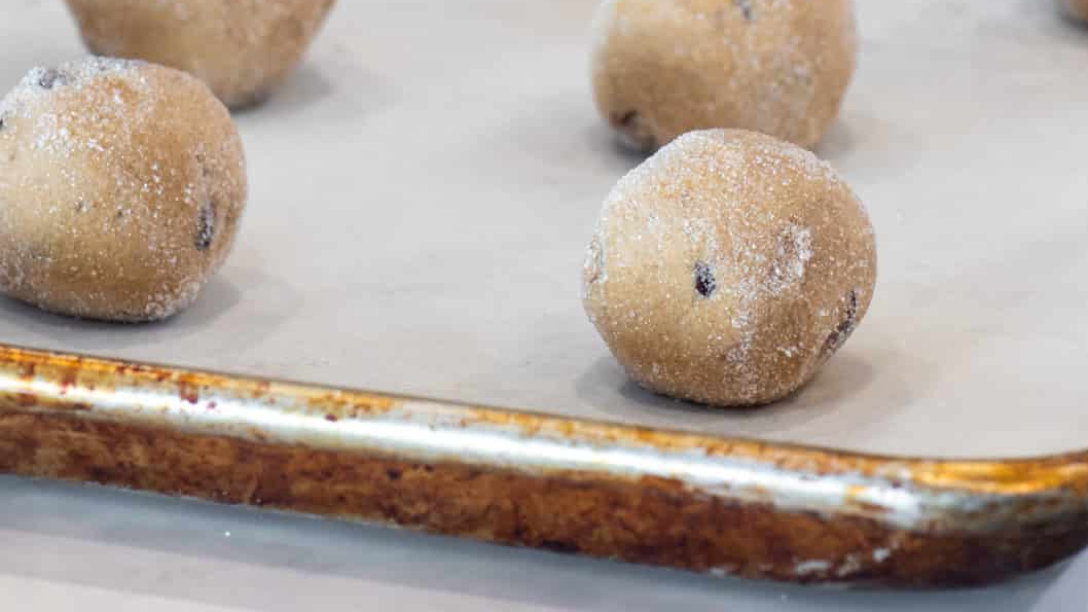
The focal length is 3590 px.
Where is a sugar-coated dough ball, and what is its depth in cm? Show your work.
Position in the image: (728, 267)
Endpoints: (592, 320), (864, 216)
Apparent size = sqrt((864 - 592)^2 + (320 - 216)^2) = 291 px
Actual size ≈ 3.8 cm
Distance from the camera = focal length * actual size / apparent size = 3590 * 3.8 / 291 = 46.9 cm
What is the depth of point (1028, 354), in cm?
48.1
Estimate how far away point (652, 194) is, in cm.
47.5
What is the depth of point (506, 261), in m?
0.507
